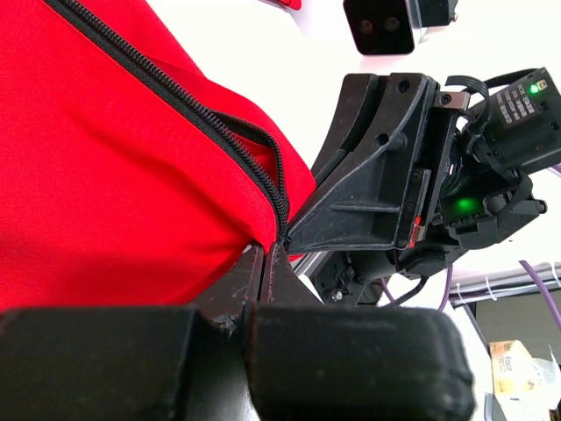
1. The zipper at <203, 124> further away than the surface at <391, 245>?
no
